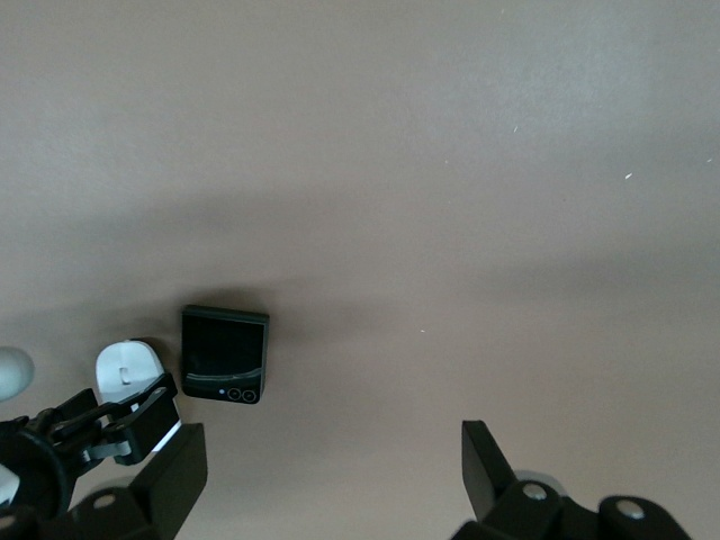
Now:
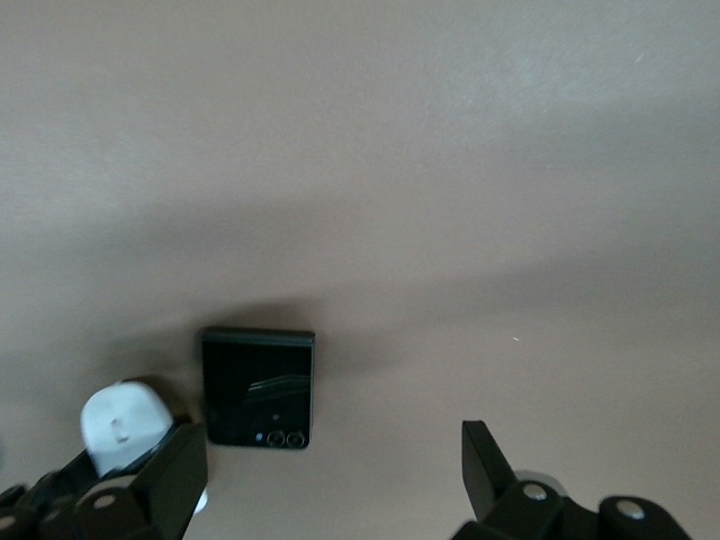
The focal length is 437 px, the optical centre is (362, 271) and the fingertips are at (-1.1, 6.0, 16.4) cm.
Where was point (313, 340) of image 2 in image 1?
[267, 319]
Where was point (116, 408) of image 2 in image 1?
[123, 359]
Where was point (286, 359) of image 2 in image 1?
[245, 334]
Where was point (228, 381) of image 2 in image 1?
[201, 348]
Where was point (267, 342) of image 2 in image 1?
[232, 320]
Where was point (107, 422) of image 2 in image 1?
[115, 369]
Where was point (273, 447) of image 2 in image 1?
[231, 400]
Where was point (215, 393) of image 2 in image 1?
[190, 356]
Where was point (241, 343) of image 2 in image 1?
[213, 319]
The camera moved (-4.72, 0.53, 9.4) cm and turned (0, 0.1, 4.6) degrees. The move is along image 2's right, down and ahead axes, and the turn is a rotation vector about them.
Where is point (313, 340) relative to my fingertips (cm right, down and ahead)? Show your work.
Match in image 1: (267, 319)
Lens distortion: small
With the camera's turn undone = (267, 319) rotated by (0, -0.1, -4.6) degrees = (270, 327)
Disparity in x = 270 - 313 = -43 px
Pixels from centre = 270 - 362 = -92 px
Depth = (focal length × move right - pixels from centre × move ahead) / disparity = (437 × (-4.72) - (-92) × 9.4) / (-43) = (-2062.64 - (-864.8)) / (-43) = -1197.84 / (-43) = 27.9 cm
Right of the camera = (x - centre x) × depth / focal length = (313 - 362) × 27.9 / 437 = -3.1 cm
Down from the camera = (y - centre y) × depth / focal length = (340 - 271) × 27.9 / 437 = 4.4 cm
Offset = (right, down, depth) - fingertips = (-3.1, 4.4, 27.9) - (-1.1, 6.0, 16.4) = (-2.0, -1.6, 11.5) cm
Between the fingers? no
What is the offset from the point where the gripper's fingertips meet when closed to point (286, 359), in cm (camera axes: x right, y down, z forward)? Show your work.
Match in image 1: (245, 334)
Lens distortion: small
With the camera's turn undone = (245, 334) rotated by (0, -0.1, -4.6) degrees = (250, 343)
Disparity in x = 250 - 286 = -36 px
Pixels from centre = 250 - 362 = -112 px
Depth = (focal length × move right - pixels from centre × move ahead) / disparity = (437 × (-4.72) - (-112) × 9.4) / (-36) = (-2062.64 - (-1052.8)) / (-36) = -1009.84 / (-36) = 28.1 cm
Right of the camera = (x - centre x) × depth / focal length = (286 - 362) × 28.1 / 437 = -4.9 cm
Down from the camera = (y - centre y) × depth / focal length = (359 - 271) × 28.1 / 437 = 5.7 cm
Offset = (right, down, depth) - fingertips = (-4.9, 5.7, 28.1) - (-1.1, 6.0, 16.4) = (-3.8, -0.3, 11.7) cm
Between the fingers? no
